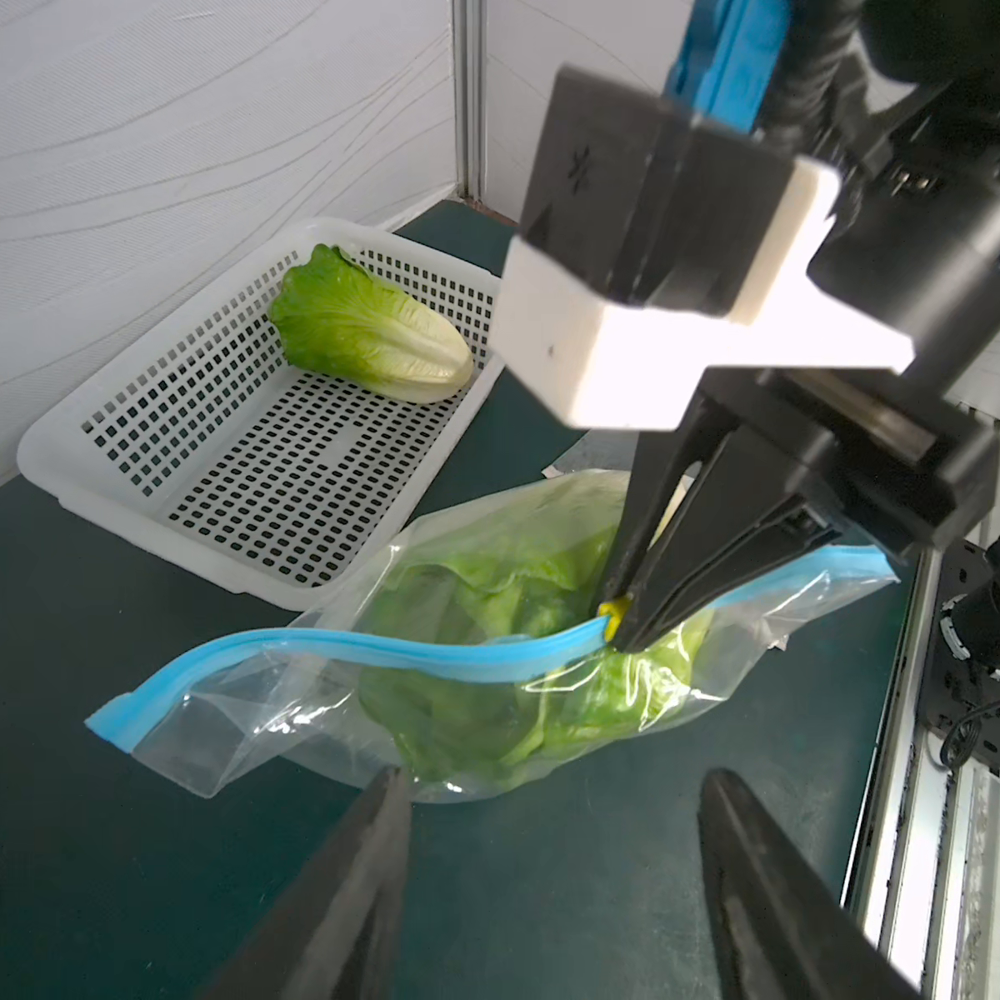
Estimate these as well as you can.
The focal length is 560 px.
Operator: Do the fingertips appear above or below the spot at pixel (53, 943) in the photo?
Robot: In the photo, the fingertips are above the spot at pixel (53, 943).
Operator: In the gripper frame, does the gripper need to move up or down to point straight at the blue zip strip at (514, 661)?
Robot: In the tool frame, the vertical direction toward the blue zip strip at (514, 661) is down.
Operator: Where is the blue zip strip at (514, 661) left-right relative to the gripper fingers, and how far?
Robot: With respect to the gripper tips, the lateral displacement of the blue zip strip at (514, 661) is 1.2 centimetres left.
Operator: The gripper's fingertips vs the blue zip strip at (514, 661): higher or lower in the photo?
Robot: In the photo, the gripper's fingertips appear lower than the blue zip strip at (514, 661).
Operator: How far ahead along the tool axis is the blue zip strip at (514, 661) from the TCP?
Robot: The forward distance from the fingertips along the gripper's axis to the blue zip strip at (514, 661) is 5.7 centimetres.
